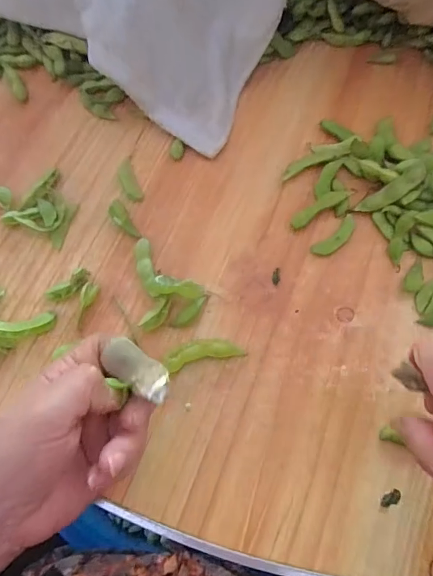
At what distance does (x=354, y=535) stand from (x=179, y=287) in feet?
0.631

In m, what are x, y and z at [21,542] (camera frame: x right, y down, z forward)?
(-0.100, 0.131, 0.213)

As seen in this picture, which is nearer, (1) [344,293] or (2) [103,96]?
(1) [344,293]

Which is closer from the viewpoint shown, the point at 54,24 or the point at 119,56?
the point at 119,56

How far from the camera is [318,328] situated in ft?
0.986

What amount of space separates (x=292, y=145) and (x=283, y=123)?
25mm

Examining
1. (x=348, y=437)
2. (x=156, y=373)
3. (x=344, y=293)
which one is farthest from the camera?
(x=344, y=293)

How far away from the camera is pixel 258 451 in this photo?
27.1cm

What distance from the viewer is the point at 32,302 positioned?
311 millimetres

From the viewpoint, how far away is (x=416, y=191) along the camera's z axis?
32.1 centimetres

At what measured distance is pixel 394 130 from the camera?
1.177 ft

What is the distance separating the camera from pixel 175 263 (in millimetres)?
317

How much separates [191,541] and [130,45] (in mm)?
357

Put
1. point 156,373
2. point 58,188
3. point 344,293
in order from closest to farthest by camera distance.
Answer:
point 156,373 < point 344,293 < point 58,188

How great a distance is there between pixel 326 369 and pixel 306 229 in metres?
0.111

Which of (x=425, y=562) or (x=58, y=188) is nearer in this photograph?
(x=425, y=562)

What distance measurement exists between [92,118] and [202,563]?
36.5 cm

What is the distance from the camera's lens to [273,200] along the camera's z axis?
339 mm

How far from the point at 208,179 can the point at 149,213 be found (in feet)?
0.193

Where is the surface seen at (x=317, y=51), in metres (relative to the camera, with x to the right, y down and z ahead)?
(0.096, -0.225, 0.393)

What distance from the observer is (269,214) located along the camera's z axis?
335 millimetres

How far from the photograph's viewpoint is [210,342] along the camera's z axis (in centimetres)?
28.9

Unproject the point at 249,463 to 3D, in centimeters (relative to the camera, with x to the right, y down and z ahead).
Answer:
(2.1, 11.4, 26.9)
